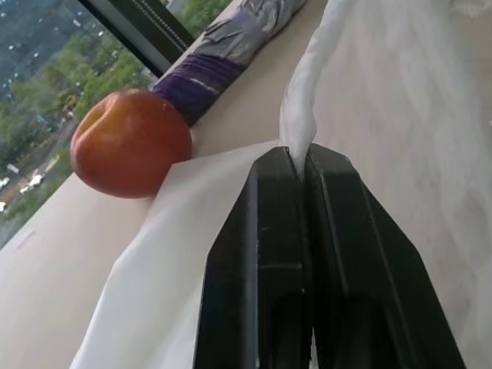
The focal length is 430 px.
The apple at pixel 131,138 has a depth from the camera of 308 mm.
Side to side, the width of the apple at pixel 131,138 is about 87 mm.
